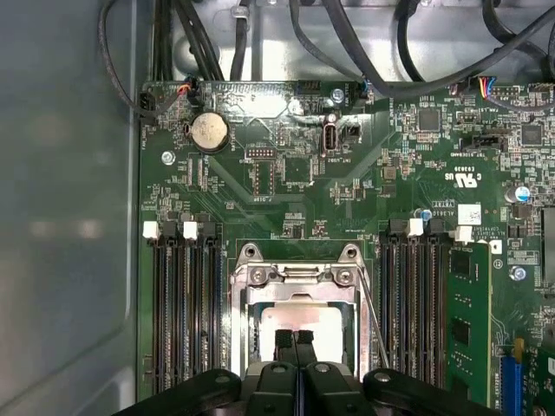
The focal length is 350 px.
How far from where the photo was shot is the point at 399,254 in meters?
0.187

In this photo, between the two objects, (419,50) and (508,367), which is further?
(419,50)

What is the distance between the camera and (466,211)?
19.1cm

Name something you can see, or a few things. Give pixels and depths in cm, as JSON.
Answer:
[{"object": "cpu", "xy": [325, 320], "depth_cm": 18.1}, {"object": "cover", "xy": [299, 276], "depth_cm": 18.4}, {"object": "board", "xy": [286, 173], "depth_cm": 19.2}]

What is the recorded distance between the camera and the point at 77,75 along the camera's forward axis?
5.23 inches

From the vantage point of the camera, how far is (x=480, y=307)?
0.160 meters

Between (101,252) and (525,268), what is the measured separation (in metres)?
0.222

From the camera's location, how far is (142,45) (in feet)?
0.648

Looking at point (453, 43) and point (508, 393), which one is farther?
point (453, 43)

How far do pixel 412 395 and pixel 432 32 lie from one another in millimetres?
203

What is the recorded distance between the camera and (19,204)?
4.01 inches

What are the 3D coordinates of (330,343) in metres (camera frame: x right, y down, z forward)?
(0.029, 0.069, 0.180)

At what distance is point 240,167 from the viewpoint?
0.630 ft

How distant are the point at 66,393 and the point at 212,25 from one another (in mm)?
207

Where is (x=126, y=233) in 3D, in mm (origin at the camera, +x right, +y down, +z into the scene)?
(-79, 12, 182)

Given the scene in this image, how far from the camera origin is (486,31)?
207 millimetres

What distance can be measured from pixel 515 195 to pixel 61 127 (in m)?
0.215
